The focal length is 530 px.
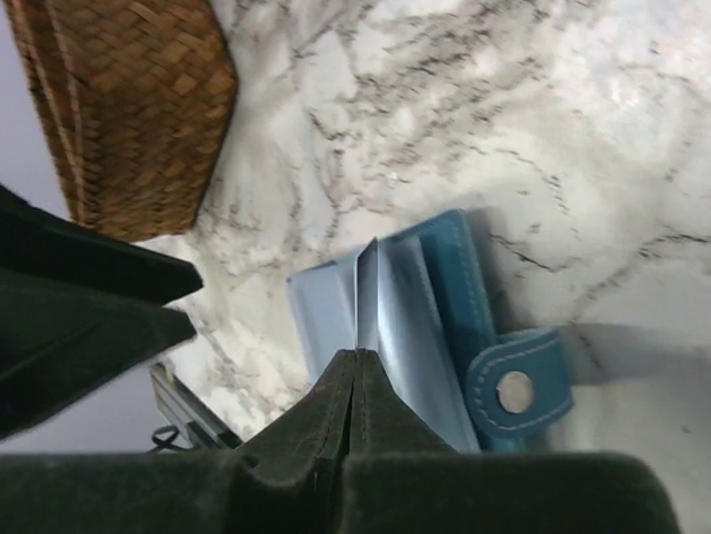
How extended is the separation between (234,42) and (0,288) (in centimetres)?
17.3

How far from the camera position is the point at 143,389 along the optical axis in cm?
78.2

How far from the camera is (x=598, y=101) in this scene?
126mm

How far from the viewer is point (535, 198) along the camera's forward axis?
147mm

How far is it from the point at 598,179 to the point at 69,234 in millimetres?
216

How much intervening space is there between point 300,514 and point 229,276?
35.2 cm

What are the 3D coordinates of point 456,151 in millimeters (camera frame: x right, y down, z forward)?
(32, -37, 170)

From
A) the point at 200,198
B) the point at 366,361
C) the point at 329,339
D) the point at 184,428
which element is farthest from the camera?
the point at 184,428

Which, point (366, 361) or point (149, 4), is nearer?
point (366, 361)

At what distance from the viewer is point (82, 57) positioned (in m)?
0.255

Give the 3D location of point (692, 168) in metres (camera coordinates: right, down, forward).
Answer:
(0.073, -0.021, 0.111)

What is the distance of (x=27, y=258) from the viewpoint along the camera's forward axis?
0.236 metres

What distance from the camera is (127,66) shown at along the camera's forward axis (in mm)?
265

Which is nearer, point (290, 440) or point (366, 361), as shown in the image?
point (290, 440)

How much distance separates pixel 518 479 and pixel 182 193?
14.26 inches

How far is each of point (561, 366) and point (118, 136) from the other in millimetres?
252

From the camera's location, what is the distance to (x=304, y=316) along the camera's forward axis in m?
0.261

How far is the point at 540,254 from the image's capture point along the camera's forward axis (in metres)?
0.150

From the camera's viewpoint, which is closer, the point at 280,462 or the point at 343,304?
the point at 280,462

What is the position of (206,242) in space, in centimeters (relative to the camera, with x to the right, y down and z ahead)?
(-11.4, -1.8, 41.0)

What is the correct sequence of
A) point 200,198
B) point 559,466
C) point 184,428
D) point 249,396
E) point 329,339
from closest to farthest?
point 559,466
point 329,339
point 200,198
point 249,396
point 184,428

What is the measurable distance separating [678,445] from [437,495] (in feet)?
0.411

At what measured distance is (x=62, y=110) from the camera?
33.7cm
